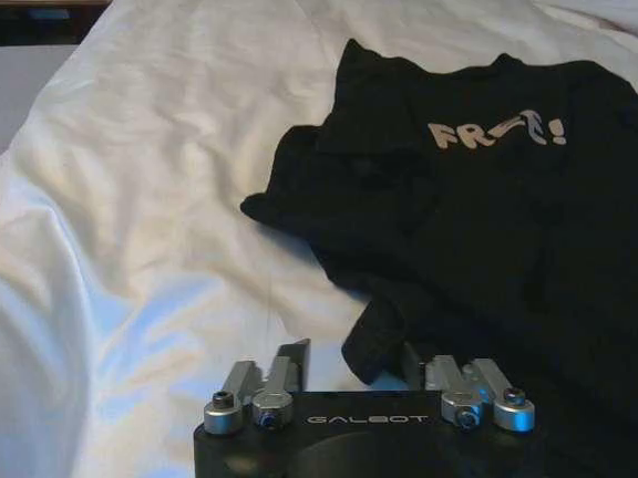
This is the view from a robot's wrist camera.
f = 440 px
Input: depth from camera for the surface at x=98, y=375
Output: Seen from the camera, the surface at x=98, y=375 lies at a depth of 10.5 inches.
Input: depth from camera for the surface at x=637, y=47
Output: Seen from the camera, the surface at x=637, y=47 lies at a depth of 33.3 inches.
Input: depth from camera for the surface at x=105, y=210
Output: Seen from the camera, the surface at x=105, y=210 lies at a depth of 14.1 inches.
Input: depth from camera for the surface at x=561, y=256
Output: Seen from the camera, the surface at x=561, y=256 lies at a depth of 12.7 inches.
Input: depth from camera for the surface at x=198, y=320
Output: Seen from the camera, the surface at x=198, y=320 lies at a depth of 10.5 inches.
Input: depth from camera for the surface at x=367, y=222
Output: Seen from the camera, the surface at x=367, y=222 lies at a depth of 11.7 inches.
